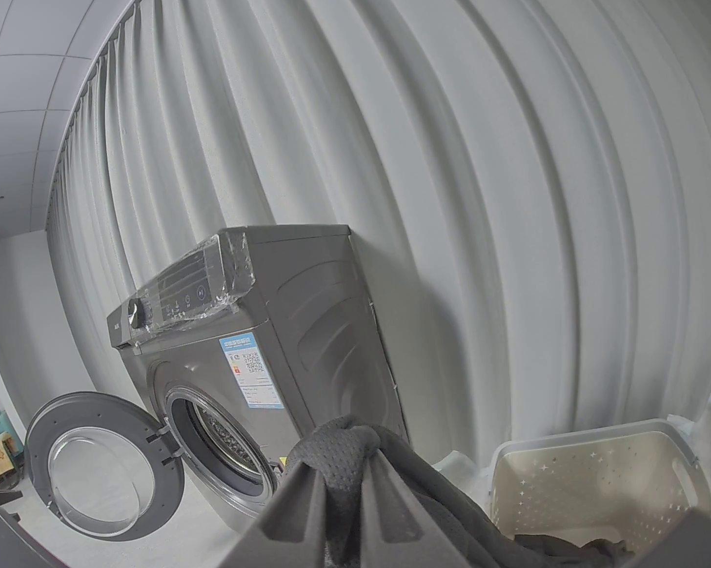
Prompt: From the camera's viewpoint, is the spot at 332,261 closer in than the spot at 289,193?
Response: yep

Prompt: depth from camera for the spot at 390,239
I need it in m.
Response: 0.655

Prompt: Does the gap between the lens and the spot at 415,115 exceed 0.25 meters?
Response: yep

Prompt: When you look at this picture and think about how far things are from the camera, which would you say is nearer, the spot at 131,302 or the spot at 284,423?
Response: spot at 284,423

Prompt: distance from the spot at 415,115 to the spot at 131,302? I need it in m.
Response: 0.717

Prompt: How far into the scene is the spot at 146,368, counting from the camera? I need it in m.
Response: 0.443

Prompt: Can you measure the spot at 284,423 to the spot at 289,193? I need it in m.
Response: 0.639

